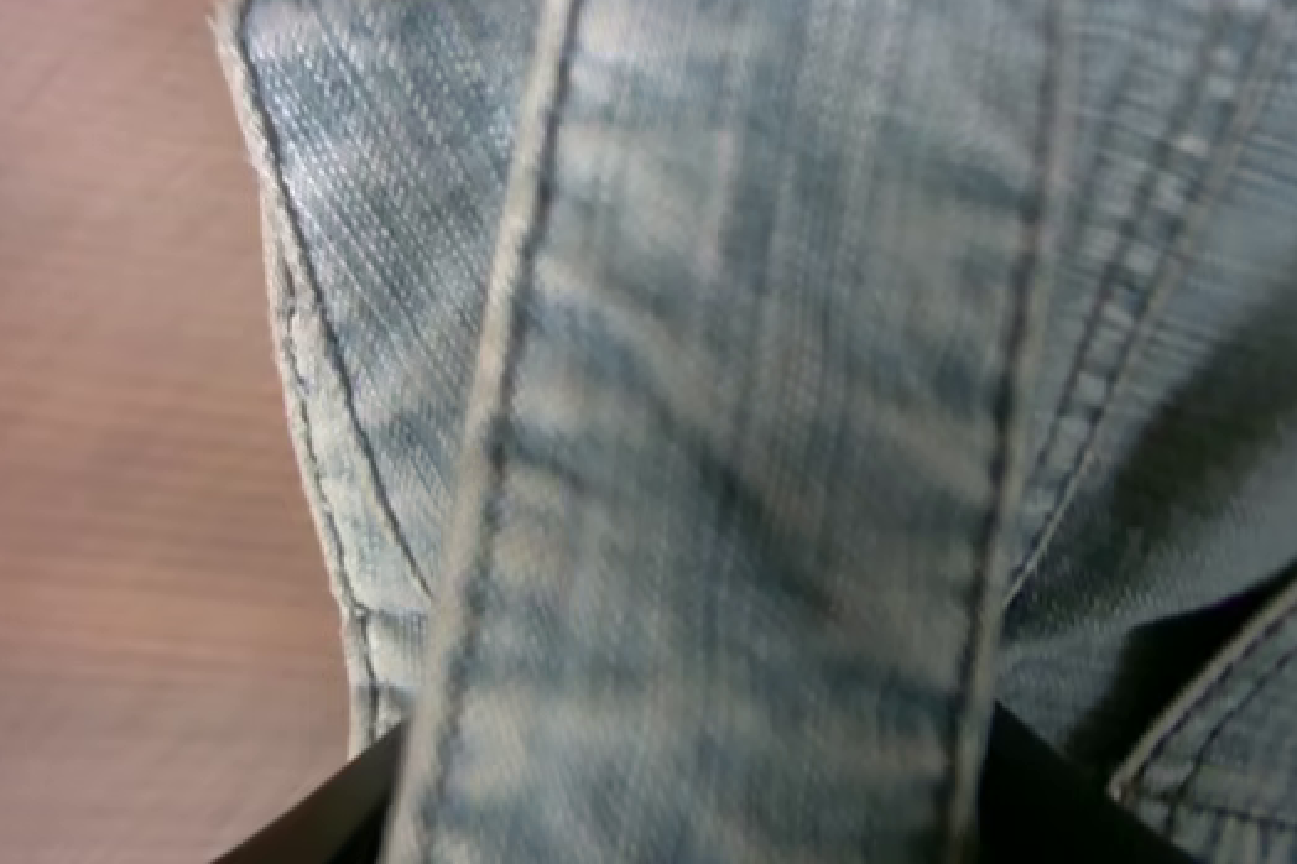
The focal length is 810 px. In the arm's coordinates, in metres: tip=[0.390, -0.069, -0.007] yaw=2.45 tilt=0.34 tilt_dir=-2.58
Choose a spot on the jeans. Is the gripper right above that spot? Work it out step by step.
Jeans: pixel (892, 320)
Spot straight below the gripper: (706, 681)
Gap right in the picture ≈ 0.018 m
Gap up in the picture ≈ 0.046 m
Picture right, in the arm's axes = (cos(yaw), sin(yaw)) = (cos(2.45), sin(2.45)) = (-0.770, 0.638)
Picture up, in the arm's axes = (-sin(yaw), cos(yaw)) = (-0.638, -0.770)
Move = gap right · picture right + gap up · picture up = 0.018 · (-0.770, 0.638) + 0.046 · (-0.638, -0.770) = (-0.043, -0.024) m
Target = tip + move = (0.390, -0.069) + (-0.043, -0.024) = (0.347, -0.093) m
Distance to move = √((-0.043)² + (-0.024)²) = 0.049 m
Lined up (within 0.02 m)? 0.049 ≥ 0.02, so no
